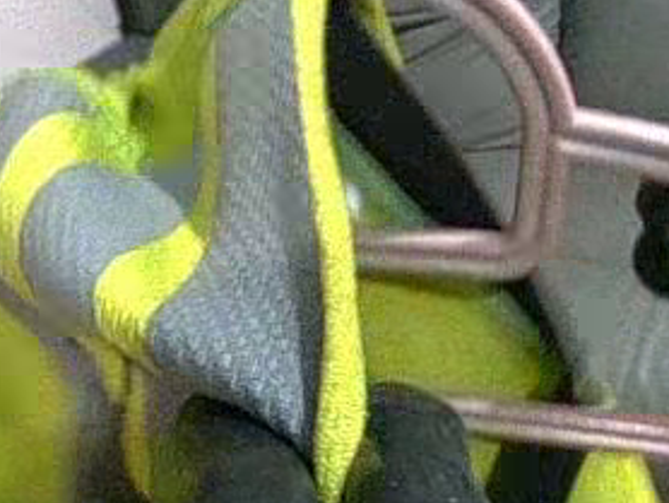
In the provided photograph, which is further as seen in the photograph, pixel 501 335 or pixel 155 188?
pixel 501 335

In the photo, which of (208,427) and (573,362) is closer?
(208,427)

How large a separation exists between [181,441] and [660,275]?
118mm

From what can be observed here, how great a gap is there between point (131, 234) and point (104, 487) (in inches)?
1.40

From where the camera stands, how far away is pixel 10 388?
126mm

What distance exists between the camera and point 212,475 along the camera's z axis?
7.3 centimetres

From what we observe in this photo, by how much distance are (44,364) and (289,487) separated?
2.36 inches

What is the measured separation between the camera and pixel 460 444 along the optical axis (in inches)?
3.24

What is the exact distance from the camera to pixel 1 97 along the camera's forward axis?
0.13m

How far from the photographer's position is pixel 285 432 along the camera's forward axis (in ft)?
0.26

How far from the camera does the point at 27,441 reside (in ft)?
0.41

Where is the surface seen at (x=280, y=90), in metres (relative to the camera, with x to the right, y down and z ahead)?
(-0.006, -0.016, 0.101)

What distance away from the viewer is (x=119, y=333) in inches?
3.66

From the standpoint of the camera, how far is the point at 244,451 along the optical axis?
76 millimetres

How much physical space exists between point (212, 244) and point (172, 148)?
31 mm

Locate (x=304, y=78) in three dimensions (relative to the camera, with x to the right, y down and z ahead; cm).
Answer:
(-0.3, -1.7, 10.1)

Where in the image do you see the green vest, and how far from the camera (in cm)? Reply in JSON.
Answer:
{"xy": [186, 258], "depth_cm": 9.4}

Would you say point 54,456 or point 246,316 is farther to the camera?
point 54,456
